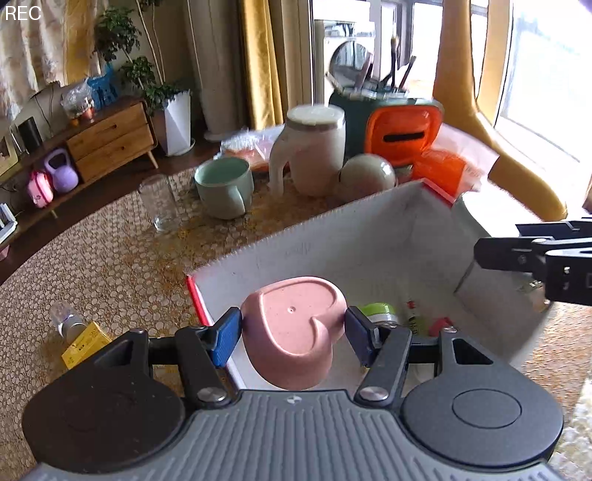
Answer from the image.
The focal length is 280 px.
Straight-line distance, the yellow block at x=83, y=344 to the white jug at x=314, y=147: 40.4 centimeters.
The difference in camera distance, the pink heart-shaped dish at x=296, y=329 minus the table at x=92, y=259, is -24.4 centimeters.
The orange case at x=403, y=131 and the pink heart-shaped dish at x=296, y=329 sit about 42.4 centimeters from each other.
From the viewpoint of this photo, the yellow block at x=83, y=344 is 24.4 centimeters away.
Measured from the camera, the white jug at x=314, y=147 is 37.9 centimeters away.
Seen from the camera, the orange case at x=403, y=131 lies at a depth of 43.0 centimeters.
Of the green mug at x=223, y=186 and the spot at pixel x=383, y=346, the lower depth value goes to the spot at pixel x=383, y=346.
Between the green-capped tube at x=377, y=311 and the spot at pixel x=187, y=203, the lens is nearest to the green-capped tube at x=377, y=311.
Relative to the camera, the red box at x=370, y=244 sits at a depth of 31.7 centimeters.
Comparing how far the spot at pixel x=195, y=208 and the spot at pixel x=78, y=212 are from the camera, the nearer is the spot at pixel x=195, y=208.
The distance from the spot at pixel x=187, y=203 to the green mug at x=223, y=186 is 13.8 centimeters.
